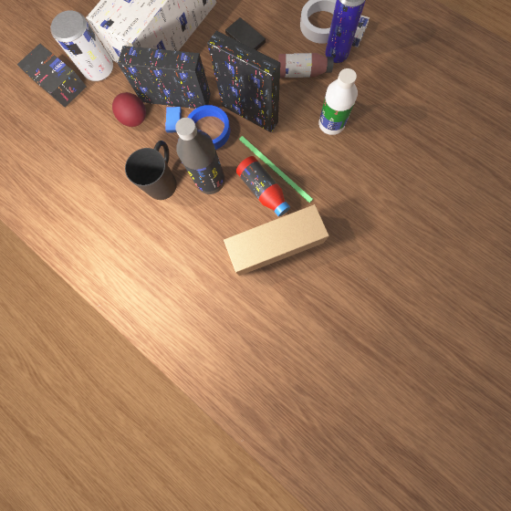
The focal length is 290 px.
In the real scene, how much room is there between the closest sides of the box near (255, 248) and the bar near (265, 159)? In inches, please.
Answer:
1
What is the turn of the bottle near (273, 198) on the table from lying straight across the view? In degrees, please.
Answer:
53
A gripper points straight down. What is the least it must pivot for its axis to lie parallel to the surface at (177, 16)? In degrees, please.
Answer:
0
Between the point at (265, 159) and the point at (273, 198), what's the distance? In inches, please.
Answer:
4
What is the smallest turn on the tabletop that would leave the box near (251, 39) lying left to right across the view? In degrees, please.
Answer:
46
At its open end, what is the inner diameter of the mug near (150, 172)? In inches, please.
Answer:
3
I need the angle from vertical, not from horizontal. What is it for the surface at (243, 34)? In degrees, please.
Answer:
90
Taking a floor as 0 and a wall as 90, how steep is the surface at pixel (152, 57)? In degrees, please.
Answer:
0
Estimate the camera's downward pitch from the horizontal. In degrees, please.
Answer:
79
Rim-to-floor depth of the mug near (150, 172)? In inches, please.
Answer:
3
